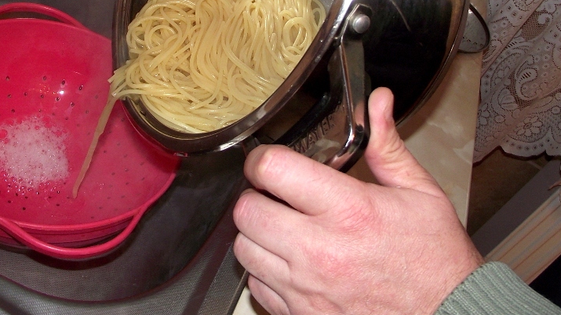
Along the camera's viewing axis, the pot handle at column 339, row 106 is 507mm out.
